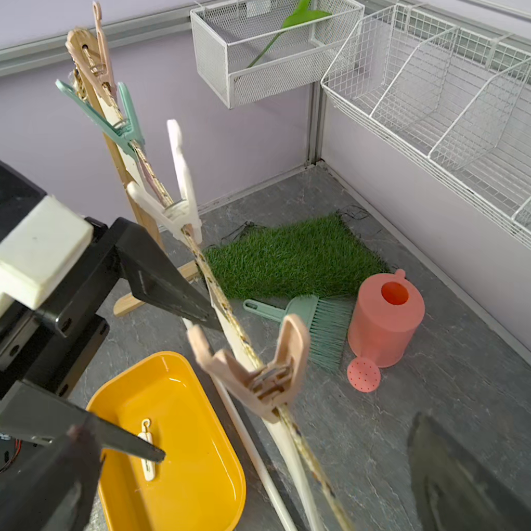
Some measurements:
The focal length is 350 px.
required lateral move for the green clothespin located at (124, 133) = left
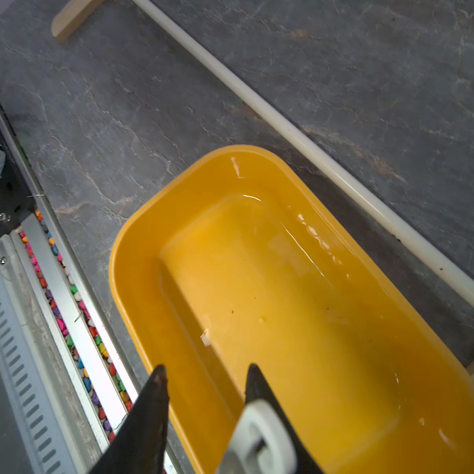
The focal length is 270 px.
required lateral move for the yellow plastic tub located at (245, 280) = right
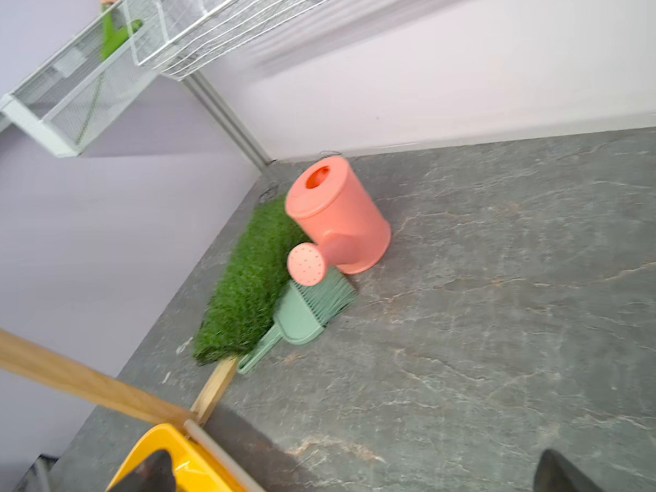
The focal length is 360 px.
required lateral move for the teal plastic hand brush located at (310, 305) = left
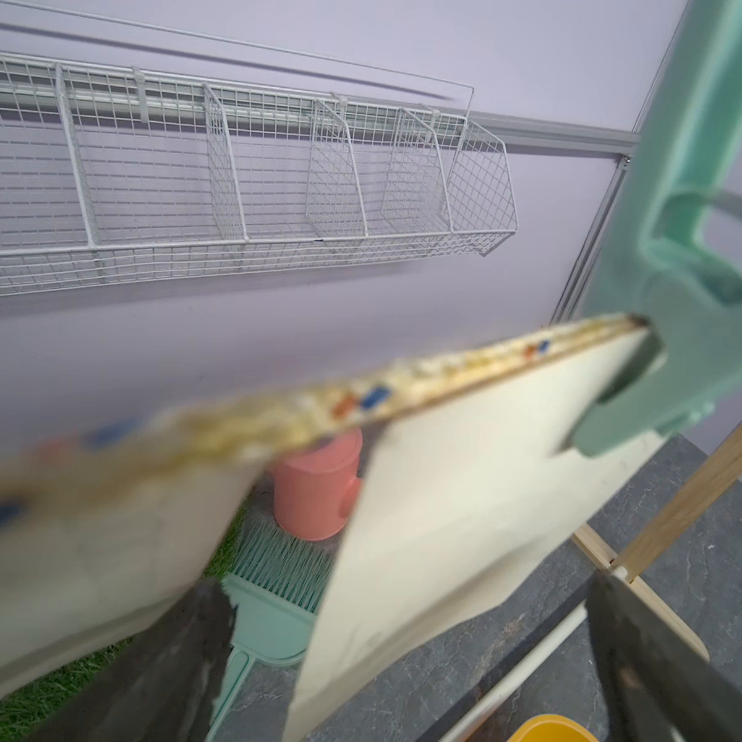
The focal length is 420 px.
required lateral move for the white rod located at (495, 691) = right
